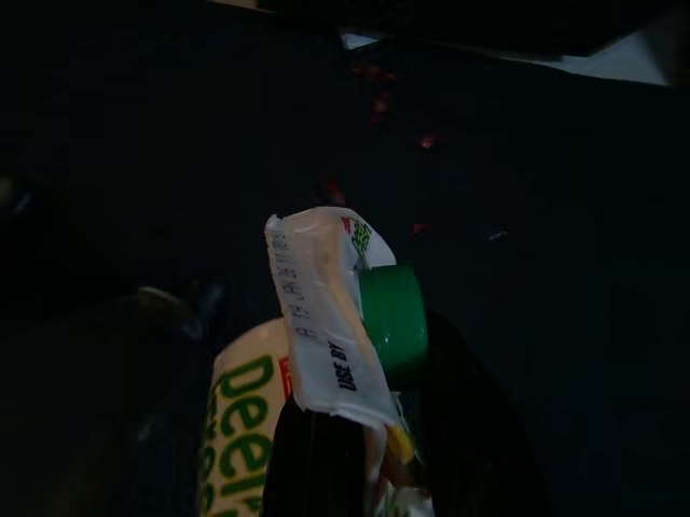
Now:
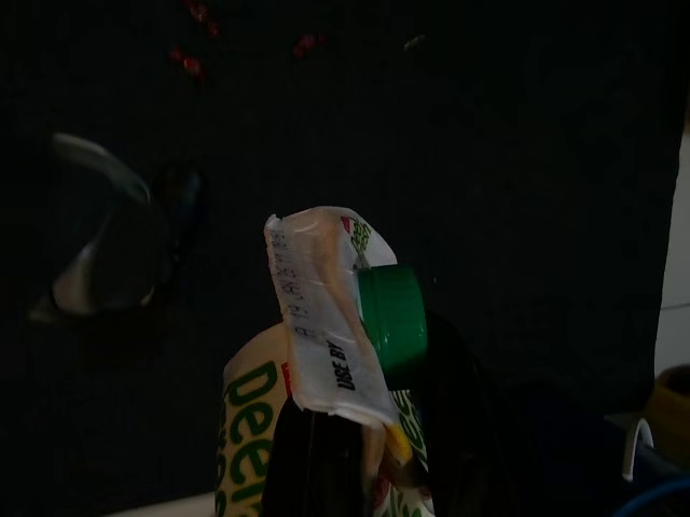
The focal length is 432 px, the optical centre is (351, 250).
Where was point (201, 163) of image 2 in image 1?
hidden
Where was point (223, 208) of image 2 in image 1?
hidden
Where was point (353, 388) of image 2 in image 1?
on the gripper
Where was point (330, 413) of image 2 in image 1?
on the gripper
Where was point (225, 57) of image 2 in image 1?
hidden
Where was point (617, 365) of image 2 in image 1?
out of view
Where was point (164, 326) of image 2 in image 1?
hidden
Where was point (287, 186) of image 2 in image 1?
hidden
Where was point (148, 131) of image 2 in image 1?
hidden
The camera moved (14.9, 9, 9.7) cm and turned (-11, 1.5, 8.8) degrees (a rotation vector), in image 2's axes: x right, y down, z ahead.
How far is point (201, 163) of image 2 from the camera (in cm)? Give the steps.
In image 1: hidden, so can't triangulate
Depth by eye ≈ 57.7 cm
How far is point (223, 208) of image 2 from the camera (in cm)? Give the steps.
In image 1: hidden, so can't triangulate
Depth by eye ≈ 59.6 cm
